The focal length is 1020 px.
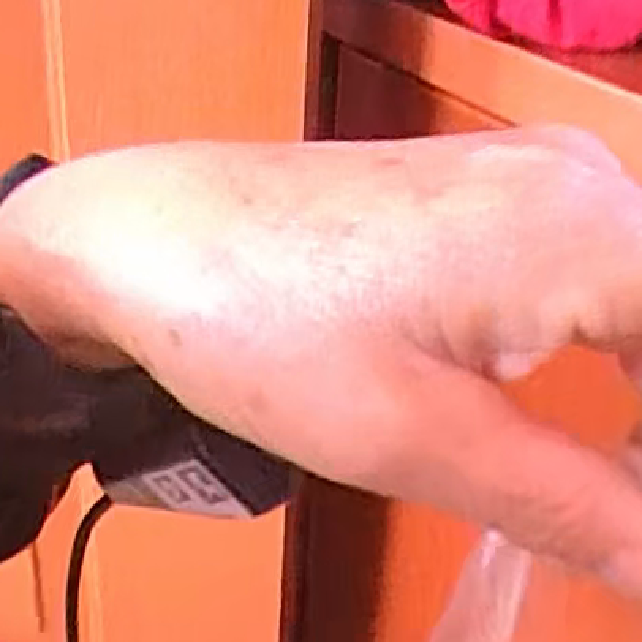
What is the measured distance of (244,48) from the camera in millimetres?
670

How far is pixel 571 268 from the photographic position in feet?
0.547

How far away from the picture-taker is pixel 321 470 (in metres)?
0.187

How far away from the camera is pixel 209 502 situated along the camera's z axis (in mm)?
258

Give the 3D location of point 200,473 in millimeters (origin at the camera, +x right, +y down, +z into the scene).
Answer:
(-30, 38, 252)

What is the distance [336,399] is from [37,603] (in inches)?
25.87

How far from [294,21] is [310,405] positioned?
1.600 feet

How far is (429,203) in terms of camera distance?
174mm

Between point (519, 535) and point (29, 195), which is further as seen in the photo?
point (29, 195)

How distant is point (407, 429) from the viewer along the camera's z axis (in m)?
0.179

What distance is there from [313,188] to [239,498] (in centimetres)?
9.8

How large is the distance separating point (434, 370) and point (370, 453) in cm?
1.8

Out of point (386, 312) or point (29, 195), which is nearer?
point (386, 312)

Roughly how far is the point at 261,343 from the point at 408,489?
0.038 meters

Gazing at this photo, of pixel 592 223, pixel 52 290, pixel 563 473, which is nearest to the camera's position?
pixel 592 223

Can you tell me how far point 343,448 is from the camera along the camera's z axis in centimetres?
18.0

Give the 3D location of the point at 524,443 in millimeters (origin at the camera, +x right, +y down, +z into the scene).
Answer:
(37, 22, 186)

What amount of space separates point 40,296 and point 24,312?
0.034 feet

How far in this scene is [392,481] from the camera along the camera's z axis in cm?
18.4

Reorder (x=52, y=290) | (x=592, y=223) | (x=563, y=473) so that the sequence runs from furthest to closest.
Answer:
1. (x=52, y=290)
2. (x=563, y=473)
3. (x=592, y=223)

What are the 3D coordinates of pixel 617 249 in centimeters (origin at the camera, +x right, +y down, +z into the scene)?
(4.7, -1.1, 16.5)

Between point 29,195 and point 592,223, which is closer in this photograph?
point 592,223

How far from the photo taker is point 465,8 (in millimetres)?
536
